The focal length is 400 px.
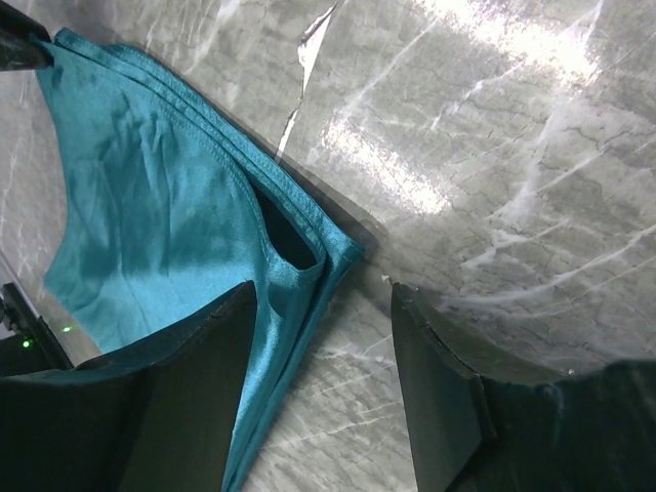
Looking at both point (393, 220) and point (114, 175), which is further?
point (114, 175)

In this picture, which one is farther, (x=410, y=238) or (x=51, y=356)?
(x=51, y=356)

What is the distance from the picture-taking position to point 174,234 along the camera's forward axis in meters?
0.24

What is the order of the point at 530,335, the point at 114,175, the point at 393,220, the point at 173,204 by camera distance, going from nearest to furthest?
the point at 530,335
the point at 393,220
the point at 173,204
the point at 114,175

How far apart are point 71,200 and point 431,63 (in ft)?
1.00

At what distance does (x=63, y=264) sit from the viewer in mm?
347

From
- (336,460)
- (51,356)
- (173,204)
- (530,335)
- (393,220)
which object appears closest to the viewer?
(530,335)

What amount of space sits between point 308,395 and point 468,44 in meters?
0.17

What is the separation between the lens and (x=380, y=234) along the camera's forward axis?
0.15 meters

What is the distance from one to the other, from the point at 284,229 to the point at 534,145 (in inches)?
3.92

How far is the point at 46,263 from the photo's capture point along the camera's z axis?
1.341 feet

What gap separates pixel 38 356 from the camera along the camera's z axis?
1.506ft

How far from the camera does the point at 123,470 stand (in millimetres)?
64

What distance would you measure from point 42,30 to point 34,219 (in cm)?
23.5

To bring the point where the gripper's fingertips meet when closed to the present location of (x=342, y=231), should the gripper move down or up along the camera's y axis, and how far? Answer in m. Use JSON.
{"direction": "up", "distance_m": 0.024}

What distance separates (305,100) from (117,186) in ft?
0.56

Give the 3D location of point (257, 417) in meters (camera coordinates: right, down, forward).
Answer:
(-0.041, 0.092, 0.212)

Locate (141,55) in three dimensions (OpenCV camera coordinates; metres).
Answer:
(-0.102, -0.099, 0.210)

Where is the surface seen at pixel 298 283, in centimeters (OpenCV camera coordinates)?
(-1.3, 1.4, 14.5)

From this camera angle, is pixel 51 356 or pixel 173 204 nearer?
pixel 173 204

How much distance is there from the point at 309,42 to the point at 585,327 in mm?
134

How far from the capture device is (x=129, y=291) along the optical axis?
0.951ft

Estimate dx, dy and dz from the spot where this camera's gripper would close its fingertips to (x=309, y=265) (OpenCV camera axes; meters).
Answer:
(-0.005, -0.010, 0.013)

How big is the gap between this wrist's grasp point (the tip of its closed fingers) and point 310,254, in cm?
1.9

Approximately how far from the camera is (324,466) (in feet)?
0.68

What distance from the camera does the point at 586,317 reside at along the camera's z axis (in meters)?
0.12

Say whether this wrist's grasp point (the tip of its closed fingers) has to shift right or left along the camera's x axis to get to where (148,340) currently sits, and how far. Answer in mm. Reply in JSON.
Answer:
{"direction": "left", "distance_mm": 37}
